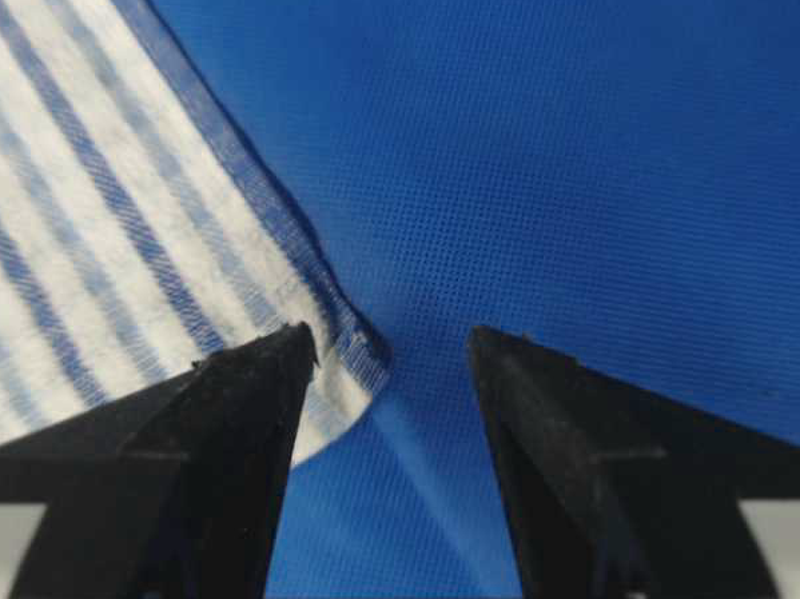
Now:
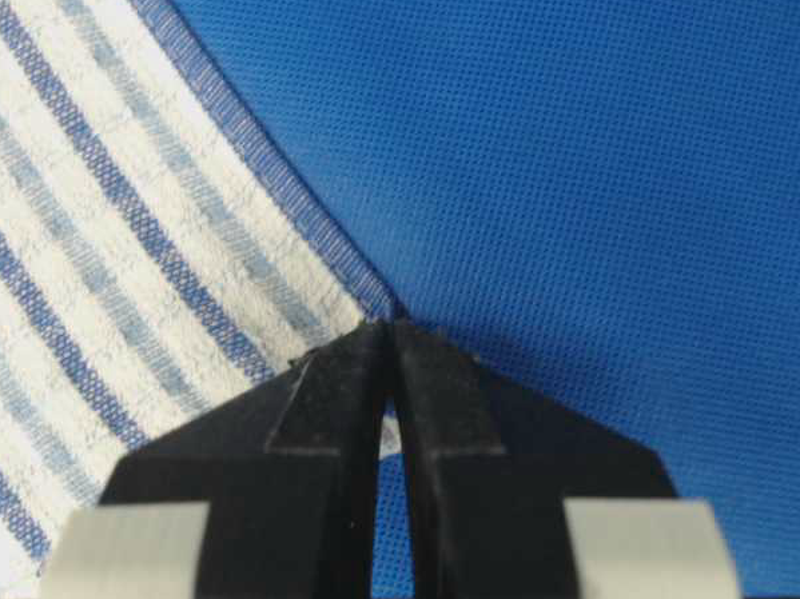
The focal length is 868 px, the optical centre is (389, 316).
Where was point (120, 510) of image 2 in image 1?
moved
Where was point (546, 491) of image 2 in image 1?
on the gripper
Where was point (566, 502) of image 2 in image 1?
on the gripper
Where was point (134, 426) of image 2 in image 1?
hidden
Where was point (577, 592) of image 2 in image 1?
on the gripper
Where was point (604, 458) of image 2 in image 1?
on the gripper
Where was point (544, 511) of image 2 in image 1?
on the gripper
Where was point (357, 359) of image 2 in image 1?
on the gripper
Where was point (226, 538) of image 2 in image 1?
on the gripper
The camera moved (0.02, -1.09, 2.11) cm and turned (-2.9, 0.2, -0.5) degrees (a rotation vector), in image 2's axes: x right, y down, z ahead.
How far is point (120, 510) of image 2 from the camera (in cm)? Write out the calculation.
In image 1: it moved, so can't triangulate
Depth by eye ≈ 7.9 cm
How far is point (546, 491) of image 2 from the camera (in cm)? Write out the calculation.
In image 1: it moves with the camera, so can't triangulate
Depth by eye ≈ 8.1 cm
